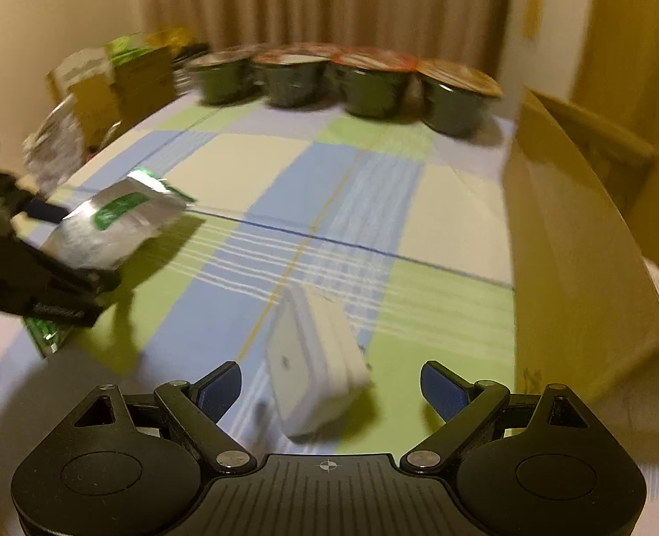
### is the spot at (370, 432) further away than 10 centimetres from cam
Yes.

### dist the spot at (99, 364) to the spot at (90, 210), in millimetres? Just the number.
124

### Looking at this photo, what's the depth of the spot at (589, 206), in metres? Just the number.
0.129

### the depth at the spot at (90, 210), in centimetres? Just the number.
21.1

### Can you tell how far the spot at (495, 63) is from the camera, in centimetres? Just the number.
105.4

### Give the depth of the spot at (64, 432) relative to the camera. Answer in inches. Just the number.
1.9

